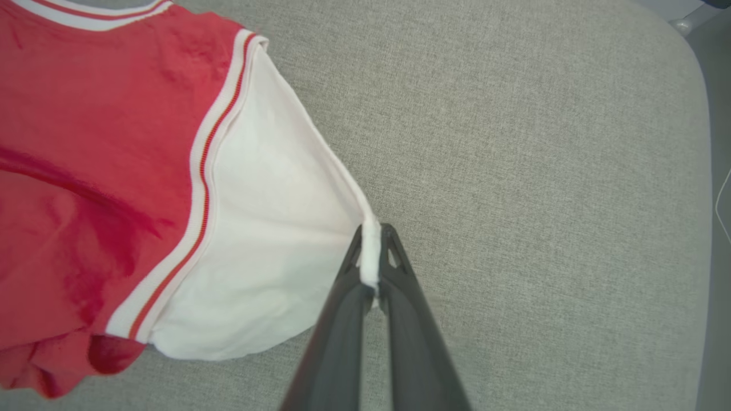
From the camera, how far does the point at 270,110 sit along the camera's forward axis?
0.520ft

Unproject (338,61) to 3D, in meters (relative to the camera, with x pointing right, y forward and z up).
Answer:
(-0.017, 0.187, 0.096)

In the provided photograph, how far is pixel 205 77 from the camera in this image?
165 millimetres

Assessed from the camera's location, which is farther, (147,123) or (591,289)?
(591,289)

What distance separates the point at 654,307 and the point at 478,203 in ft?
0.49

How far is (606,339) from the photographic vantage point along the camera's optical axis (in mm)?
181

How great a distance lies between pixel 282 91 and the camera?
0.514 feet

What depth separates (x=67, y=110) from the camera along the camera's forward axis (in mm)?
154

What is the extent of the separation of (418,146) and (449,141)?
22 millimetres

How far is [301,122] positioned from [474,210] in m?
0.12

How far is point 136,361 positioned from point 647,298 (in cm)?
33.4

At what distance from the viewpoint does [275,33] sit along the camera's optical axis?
0.19 metres

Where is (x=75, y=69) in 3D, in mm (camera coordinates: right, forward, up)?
(-174, 159, 82)

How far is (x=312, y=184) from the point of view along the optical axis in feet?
0.48

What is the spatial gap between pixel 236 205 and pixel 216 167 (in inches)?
1.01

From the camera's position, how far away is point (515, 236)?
18.1cm

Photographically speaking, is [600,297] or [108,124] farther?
[600,297]

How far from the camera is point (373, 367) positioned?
16.3cm

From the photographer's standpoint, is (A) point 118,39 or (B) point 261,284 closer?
(B) point 261,284

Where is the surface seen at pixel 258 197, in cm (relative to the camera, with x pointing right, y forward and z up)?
(-5.8, 15.3, 0.4)

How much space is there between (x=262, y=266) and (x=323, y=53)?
142 millimetres
